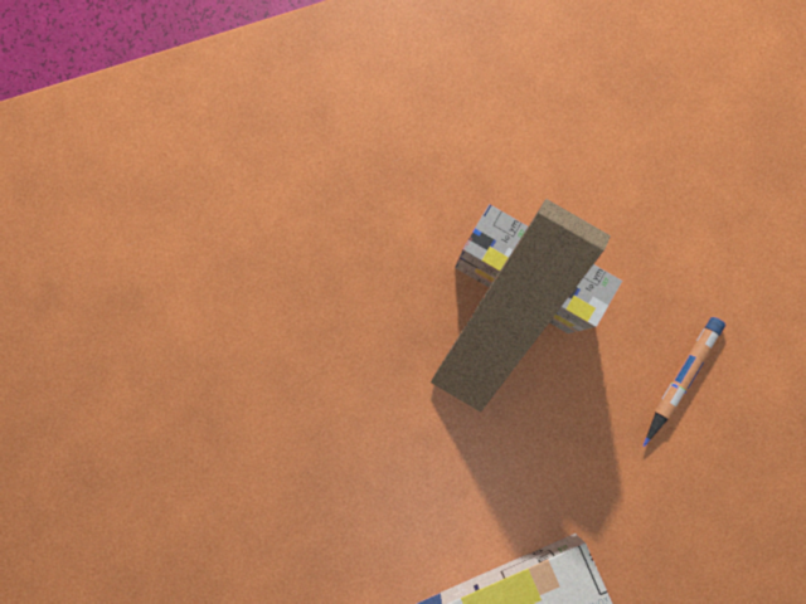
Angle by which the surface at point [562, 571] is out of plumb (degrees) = 90
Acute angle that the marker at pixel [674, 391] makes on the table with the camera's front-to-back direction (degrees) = 35
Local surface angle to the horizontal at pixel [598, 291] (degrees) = 0
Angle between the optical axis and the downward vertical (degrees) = 5
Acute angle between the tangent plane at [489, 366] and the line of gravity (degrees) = 37
